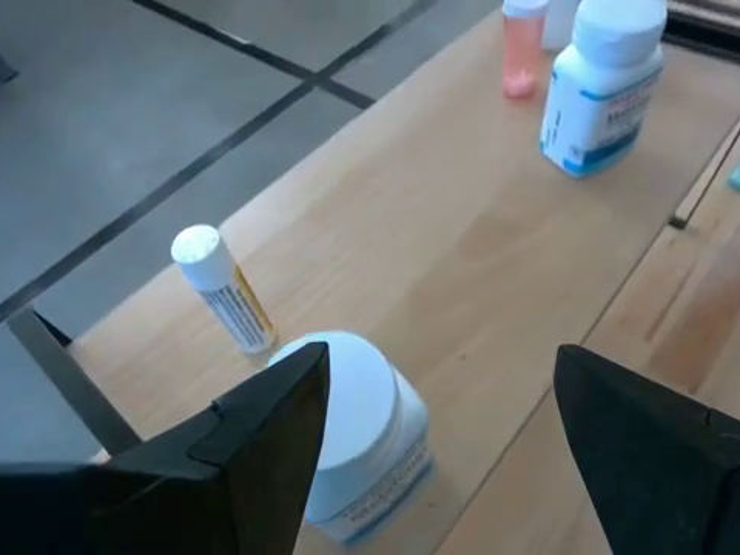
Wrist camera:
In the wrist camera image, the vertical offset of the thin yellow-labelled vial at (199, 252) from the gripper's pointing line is 0.4 cm up.
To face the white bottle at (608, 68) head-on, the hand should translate 8.4 cm to the right and 7.0 cm up.
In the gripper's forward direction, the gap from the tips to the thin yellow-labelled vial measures 7.6 cm.
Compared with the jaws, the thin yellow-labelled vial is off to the left.
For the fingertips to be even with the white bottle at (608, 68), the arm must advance 15.8 cm.
